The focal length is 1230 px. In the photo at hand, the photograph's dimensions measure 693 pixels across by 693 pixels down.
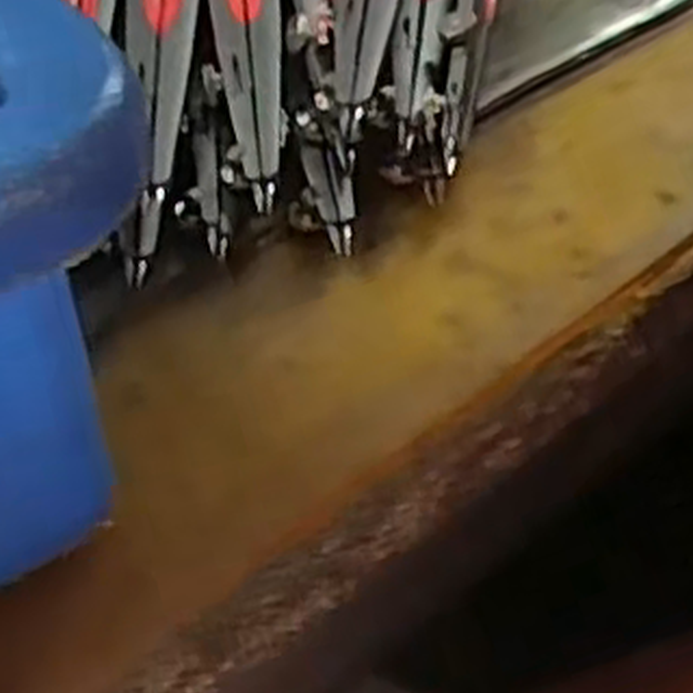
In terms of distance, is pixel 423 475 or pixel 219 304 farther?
pixel 219 304

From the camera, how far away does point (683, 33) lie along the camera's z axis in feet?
0.86

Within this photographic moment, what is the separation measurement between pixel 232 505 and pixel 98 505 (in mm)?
22

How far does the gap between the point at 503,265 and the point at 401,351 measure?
0.092 feet

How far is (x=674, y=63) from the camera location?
254 millimetres

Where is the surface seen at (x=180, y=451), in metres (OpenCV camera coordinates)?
(-0.026, 0.017, 0.192)

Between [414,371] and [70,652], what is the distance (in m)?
0.07

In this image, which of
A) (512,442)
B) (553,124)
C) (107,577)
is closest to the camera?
(107,577)

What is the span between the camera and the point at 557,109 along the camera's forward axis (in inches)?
9.78

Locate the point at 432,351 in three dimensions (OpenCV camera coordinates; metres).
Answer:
(0.014, 0.001, 0.201)

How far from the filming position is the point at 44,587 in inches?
6.81

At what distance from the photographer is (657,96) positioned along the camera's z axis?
0.814ft

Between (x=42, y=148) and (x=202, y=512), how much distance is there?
3.07 inches

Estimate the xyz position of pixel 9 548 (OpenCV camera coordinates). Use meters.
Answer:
(-0.045, 0.027, 0.165)

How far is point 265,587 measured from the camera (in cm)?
17.8

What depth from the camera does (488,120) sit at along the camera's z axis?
0.805 ft

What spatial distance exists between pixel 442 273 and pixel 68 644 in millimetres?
91

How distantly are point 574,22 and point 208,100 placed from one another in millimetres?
84

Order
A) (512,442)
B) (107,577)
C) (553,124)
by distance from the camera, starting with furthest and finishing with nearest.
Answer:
(553,124)
(512,442)
(107,577)

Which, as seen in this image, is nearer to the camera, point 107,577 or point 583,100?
point 107,577

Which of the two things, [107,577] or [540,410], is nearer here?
[107,577]

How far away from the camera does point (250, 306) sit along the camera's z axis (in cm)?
21.5

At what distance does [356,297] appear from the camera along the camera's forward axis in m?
0.21
